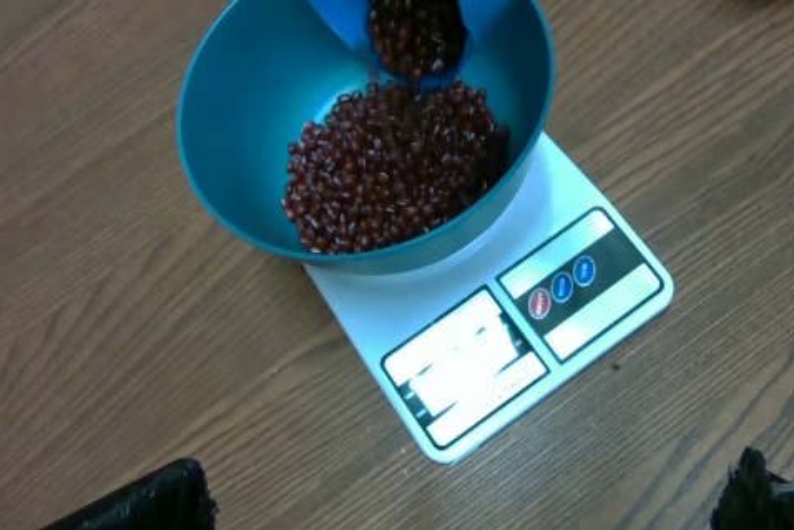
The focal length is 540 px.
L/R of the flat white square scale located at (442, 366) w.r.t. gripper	left
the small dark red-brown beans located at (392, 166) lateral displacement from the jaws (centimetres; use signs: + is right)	-4.1
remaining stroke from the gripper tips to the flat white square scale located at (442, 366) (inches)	6.2
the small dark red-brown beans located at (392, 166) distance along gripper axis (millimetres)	200
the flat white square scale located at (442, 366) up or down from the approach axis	down
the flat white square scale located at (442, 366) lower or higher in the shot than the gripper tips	higher
